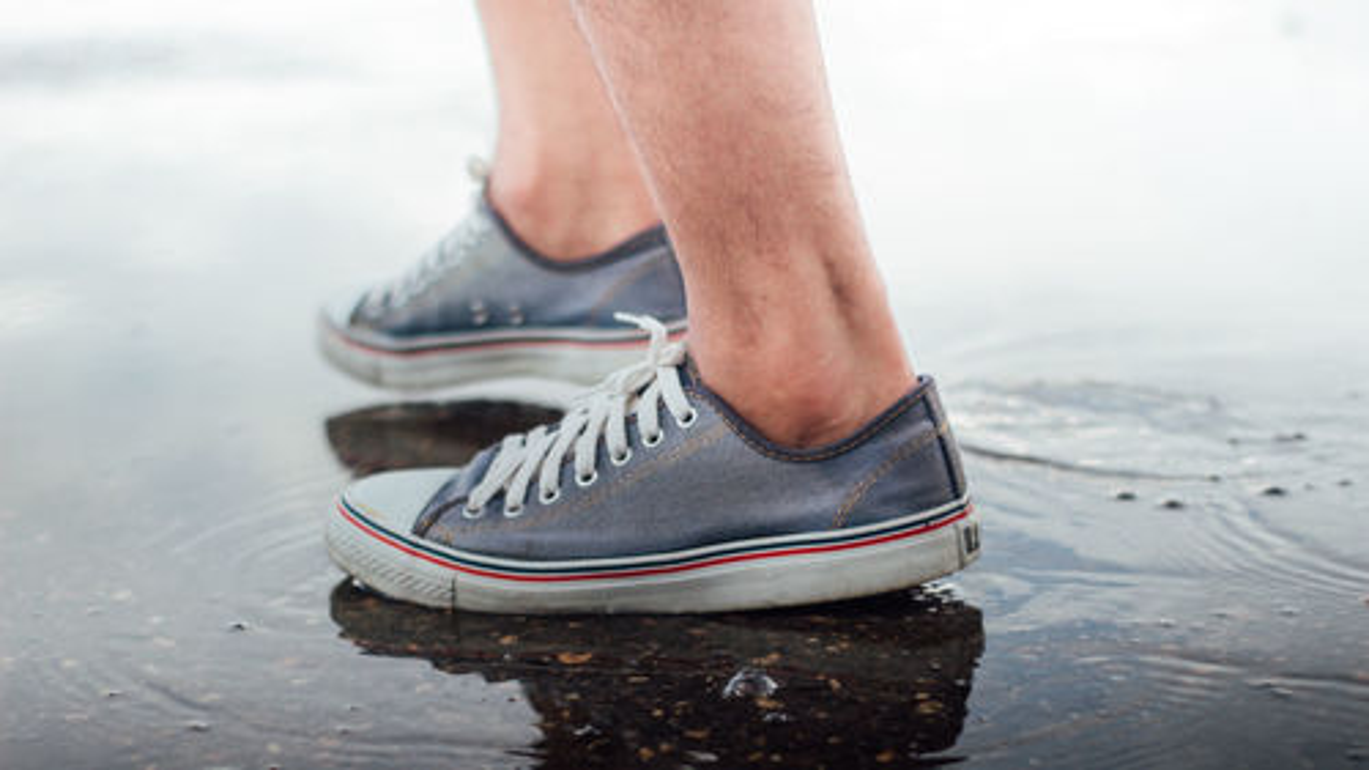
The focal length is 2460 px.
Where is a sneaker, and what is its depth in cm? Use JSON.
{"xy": [666, 511], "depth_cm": 108.9}
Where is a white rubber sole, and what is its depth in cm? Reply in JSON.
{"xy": [661, 574], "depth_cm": 108.7}
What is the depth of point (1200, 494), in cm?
119.1
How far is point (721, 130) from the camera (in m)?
1.03
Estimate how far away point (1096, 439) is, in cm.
128.5
